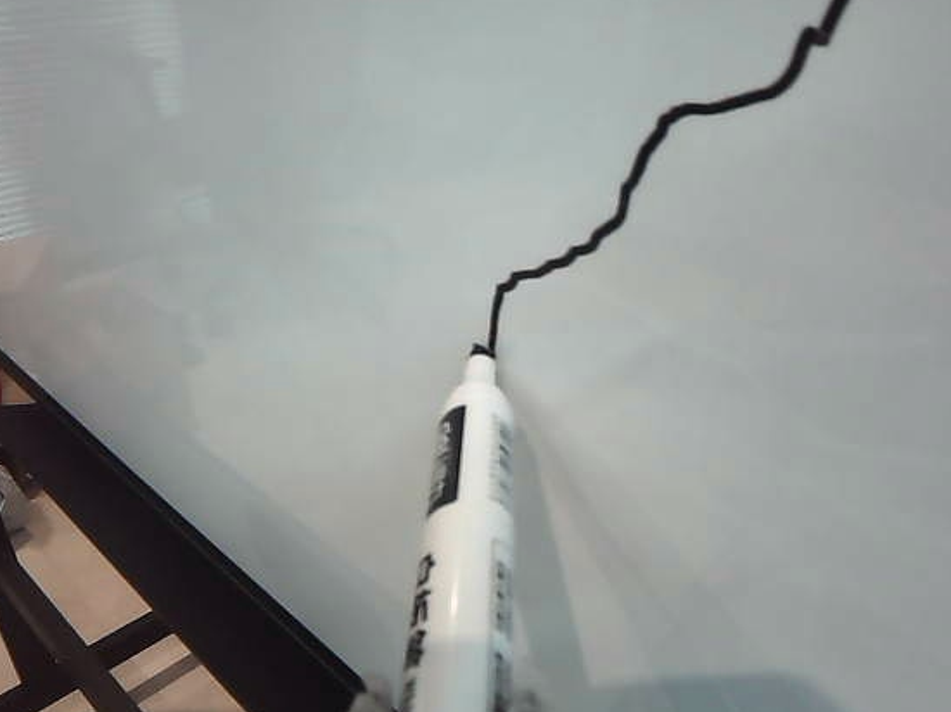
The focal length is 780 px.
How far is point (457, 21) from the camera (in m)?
0.153
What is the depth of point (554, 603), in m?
0.205
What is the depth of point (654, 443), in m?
0.160
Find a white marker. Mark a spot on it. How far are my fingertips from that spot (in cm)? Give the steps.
Where the fingertips would meet: at (449, 706), depth: about 9.6 cm
White marker: at (457, 645), depth: about 10.2 cm
Ahead = object depth - fingertip depth = 10.2 - 9.6 = 0.6 cm
Right of the fingertips: about 0.0 cm
Down from the fingertips: about -0.5 cm
Straight-line distance = sqrt(ahead^2 + right^2 + down^2) = sqrt(0.6^2 + 0.0^2 + (-0.5)^2) = 0.8 cm
